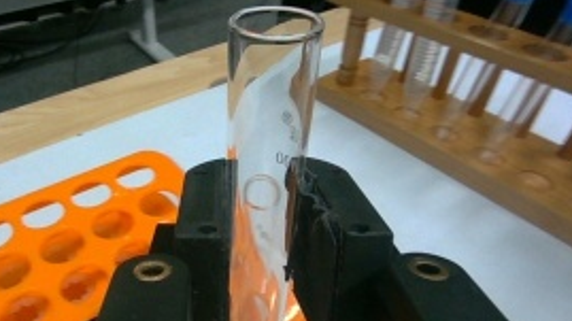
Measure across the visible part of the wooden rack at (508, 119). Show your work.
Physical size ≈ 8.6 cm
Edges: (471, 185), (550, 49)
Size in pixels = √((550 - 471)² + (185 - 49)²) = 157 px
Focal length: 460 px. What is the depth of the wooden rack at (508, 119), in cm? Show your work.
Distance from the camera = focal length × physical size / size in pixels = 460 × 8.6 / 157 = 25.2 cm
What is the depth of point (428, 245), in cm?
25.1
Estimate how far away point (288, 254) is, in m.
0.09
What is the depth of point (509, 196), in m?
0.27
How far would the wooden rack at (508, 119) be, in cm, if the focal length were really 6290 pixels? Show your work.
Distance from the camera = focal length × physical size / size in pixels = 6290 × 8.6 / 157 = 344.5 cm
